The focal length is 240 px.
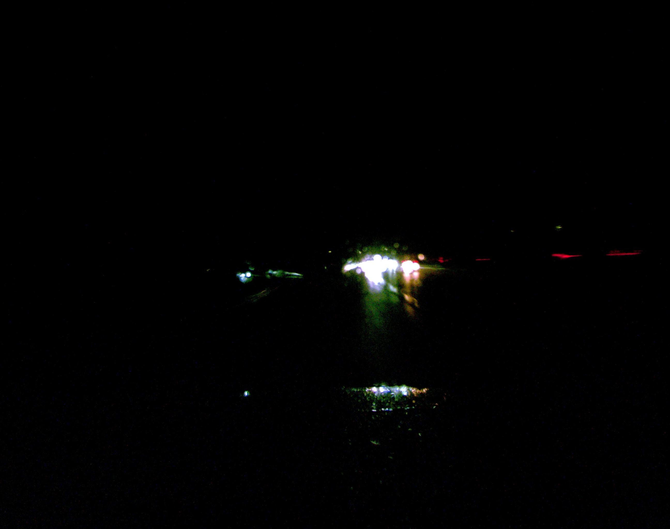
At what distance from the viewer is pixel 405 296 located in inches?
432

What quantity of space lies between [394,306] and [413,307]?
0.72 m

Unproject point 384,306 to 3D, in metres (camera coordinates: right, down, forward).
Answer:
(1.82, 1.50, 8.91)

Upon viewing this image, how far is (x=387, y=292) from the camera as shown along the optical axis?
1299cm

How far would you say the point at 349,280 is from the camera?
24129 millimetres

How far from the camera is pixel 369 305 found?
9236mm

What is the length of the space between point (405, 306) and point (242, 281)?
34452mm

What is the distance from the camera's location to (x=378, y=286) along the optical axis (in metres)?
15.9

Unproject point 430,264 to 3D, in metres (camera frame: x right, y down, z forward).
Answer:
(18.82, -0.62, 47.09)

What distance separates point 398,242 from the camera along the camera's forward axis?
9.67ft

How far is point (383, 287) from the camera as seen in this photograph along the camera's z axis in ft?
49.2

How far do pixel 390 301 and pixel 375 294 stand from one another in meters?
2.26

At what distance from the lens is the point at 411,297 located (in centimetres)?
1068

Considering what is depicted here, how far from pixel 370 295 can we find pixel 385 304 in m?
3.01

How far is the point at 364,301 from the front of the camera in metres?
10.5

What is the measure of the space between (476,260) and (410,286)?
69.3ft

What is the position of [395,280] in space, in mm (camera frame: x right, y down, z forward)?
(5040, 1183, 20149)
